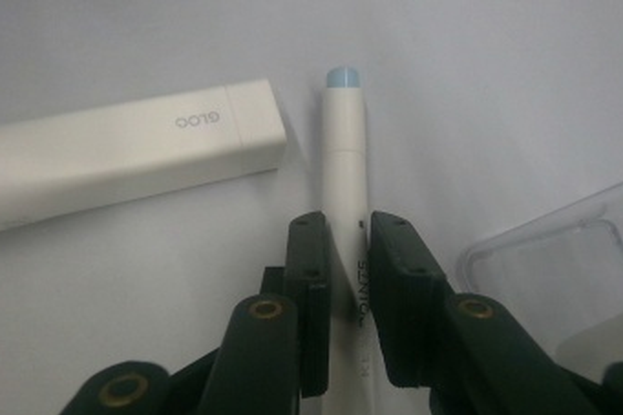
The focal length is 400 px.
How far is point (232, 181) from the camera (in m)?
0.115
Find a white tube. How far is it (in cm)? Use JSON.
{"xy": [10, 176], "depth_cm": 8.5}
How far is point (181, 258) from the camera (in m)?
0.107
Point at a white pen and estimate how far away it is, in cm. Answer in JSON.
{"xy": [346, 401], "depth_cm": 7.9}
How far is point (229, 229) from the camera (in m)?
0.111
